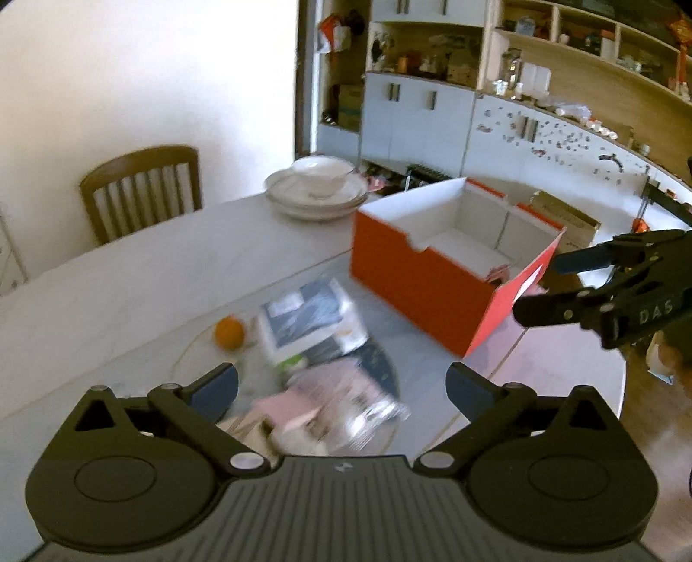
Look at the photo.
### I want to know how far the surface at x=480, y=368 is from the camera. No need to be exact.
about 35 centimeters

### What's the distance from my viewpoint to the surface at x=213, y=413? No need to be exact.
about 11 centimeters

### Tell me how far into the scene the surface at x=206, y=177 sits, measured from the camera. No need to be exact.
about 119 centimeters

